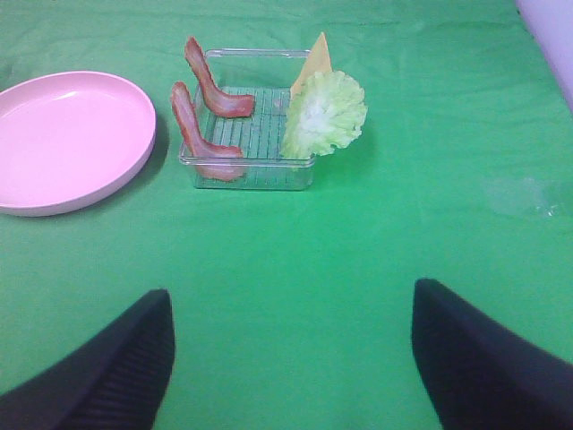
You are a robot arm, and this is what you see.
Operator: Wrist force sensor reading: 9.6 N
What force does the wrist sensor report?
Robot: 9.6 N
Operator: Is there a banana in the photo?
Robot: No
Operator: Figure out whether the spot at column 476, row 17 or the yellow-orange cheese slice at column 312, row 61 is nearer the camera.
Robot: the yellow-orange cheese slice at column 312, row 61
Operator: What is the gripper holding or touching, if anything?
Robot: Nothing
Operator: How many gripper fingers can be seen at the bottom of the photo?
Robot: Two
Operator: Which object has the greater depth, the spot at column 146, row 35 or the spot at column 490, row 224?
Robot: the spot at column 146, row 35
